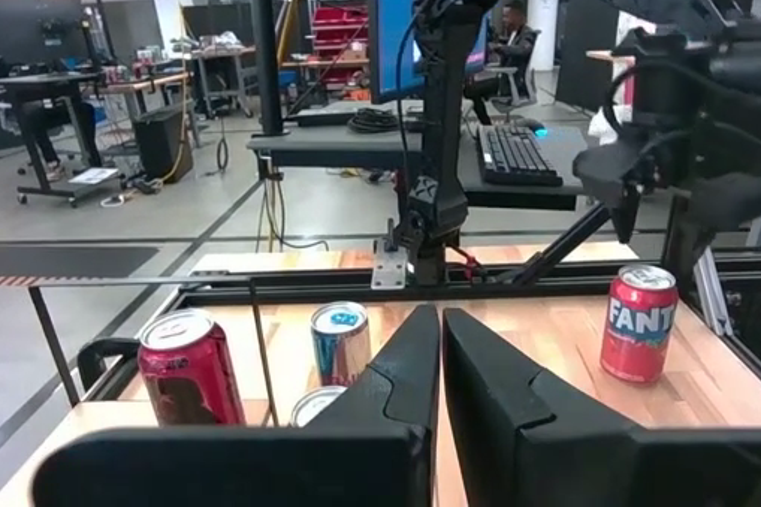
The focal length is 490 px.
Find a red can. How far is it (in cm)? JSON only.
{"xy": [642, 298], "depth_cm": 48.7}
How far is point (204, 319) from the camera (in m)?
0.382
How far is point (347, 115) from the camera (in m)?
1.220
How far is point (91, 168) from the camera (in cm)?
401.4
